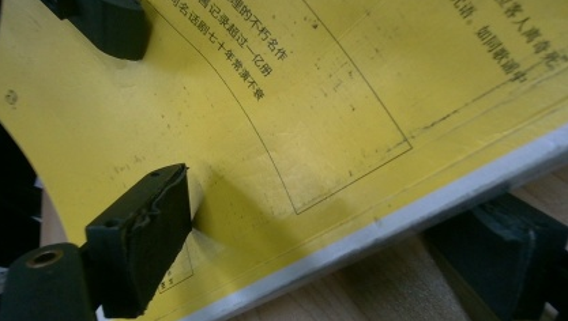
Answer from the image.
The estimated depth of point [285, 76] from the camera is 13.9 cm.
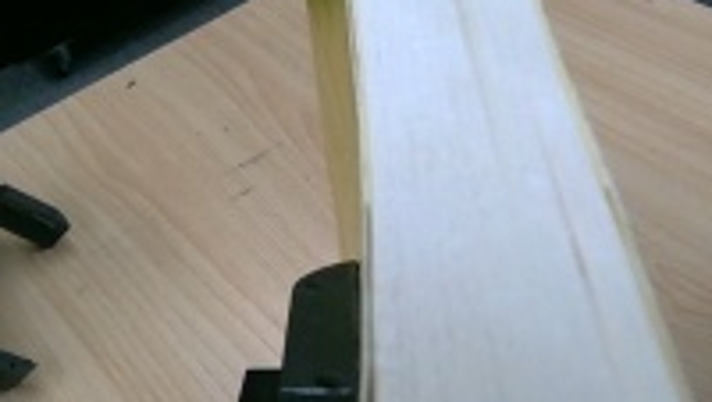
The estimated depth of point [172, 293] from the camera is 38.4 cm.
